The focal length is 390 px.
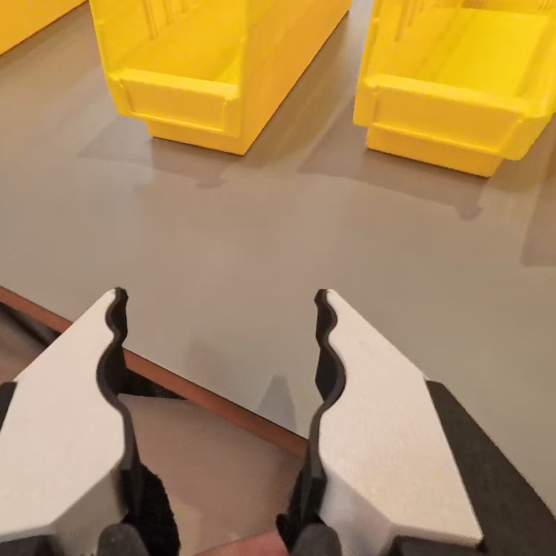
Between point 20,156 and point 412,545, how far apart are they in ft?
1.15

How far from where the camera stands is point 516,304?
0.698 ft

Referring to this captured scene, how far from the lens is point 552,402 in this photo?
0.18m

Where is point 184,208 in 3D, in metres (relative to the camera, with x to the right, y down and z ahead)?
(-0.064, -0.043, 0.255)

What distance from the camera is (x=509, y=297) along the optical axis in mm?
215

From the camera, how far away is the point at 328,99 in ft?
1.11

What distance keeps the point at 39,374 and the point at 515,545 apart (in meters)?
0.10

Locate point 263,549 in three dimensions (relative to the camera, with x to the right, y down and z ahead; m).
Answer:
(-0.009, 0.154, 0.200)

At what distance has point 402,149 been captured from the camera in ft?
0.92

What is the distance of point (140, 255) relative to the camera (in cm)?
22.8

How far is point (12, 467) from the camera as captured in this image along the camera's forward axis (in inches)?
2.35

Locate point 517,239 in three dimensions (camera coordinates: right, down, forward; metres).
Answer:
(0.130, -0.018, 0.242)

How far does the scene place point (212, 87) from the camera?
0.25m

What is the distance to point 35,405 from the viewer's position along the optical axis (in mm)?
74

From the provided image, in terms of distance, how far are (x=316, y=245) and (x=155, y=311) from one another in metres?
0.10
